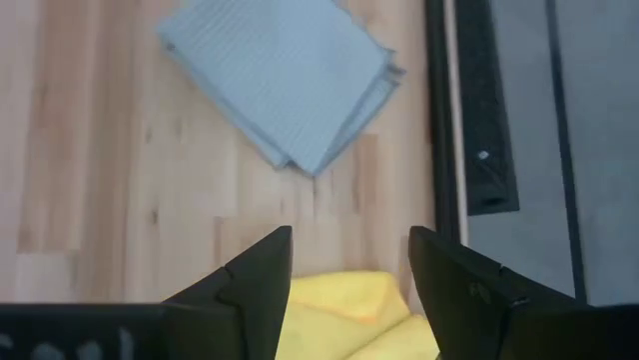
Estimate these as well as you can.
Q: Are the gripper fingertips closer than 36 cm to the light grey towel at [292, 69]? (Y/N)
A: Y
